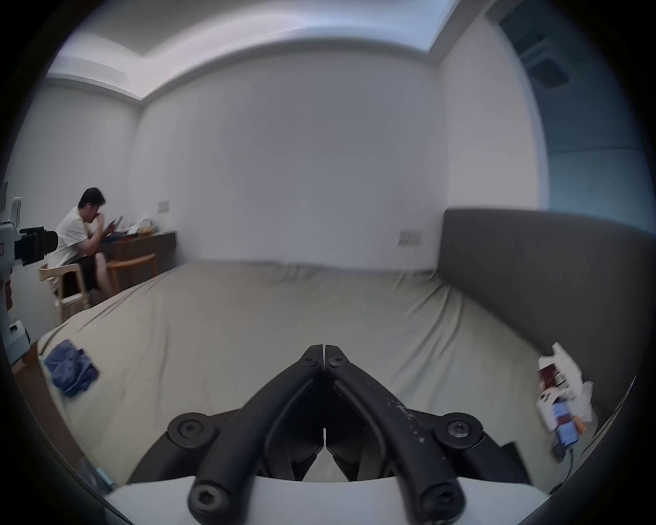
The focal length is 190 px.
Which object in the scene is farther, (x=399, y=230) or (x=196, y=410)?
(x=399, y=230)

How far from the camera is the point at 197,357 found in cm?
43.0

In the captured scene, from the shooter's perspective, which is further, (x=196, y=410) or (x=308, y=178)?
(x=308, y=178)

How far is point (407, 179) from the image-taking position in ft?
4.115

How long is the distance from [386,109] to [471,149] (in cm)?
69.1

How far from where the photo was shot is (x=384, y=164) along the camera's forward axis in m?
1.240

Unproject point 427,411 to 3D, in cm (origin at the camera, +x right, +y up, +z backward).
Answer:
(22.2, -33.3, -31.5)

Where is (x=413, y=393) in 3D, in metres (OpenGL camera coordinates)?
(0.206, -0.316, -0.373)

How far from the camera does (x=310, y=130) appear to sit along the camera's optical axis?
120.1cm

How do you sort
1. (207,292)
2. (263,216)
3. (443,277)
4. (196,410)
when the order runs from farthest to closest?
1. (263,216)
2. (443,277)
3. (207,292)
4. (196,410)

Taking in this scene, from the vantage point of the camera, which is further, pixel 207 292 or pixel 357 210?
pixel 357 210

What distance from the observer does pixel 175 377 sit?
0.334 m

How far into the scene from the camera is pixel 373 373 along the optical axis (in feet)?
1.482

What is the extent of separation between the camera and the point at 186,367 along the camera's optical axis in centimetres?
38.1

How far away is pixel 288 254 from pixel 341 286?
54.2 cm

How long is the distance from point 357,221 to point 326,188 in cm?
31.6

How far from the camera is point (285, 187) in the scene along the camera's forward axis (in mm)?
1310

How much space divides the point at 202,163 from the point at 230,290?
1172 mm

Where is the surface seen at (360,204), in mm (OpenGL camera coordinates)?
(226, 409, -1318)

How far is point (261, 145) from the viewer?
1.236 m

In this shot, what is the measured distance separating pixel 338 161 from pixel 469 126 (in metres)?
0.970

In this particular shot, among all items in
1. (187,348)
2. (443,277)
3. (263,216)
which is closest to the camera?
(187,348)

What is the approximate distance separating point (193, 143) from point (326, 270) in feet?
5.290
